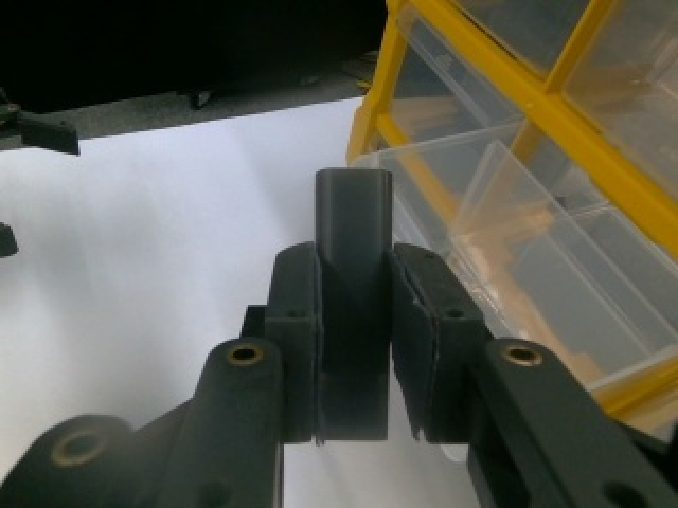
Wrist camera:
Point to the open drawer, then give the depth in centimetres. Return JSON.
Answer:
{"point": [543, 286], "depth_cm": 24.7}
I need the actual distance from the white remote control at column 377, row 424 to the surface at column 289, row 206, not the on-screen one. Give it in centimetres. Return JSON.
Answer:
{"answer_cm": null}
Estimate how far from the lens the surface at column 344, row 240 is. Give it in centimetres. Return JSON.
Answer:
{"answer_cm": 9.9}
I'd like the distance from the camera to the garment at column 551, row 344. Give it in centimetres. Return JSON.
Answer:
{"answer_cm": null}
